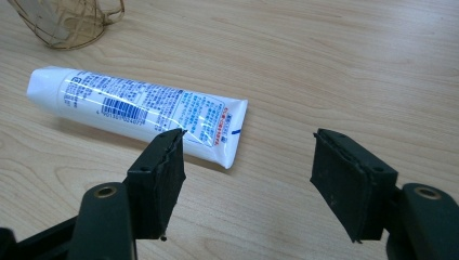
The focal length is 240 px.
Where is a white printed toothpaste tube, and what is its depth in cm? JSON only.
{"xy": [134, 108], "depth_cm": 16.0}
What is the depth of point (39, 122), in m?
0.191
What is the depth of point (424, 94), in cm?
20.2
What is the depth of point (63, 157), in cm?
17.1
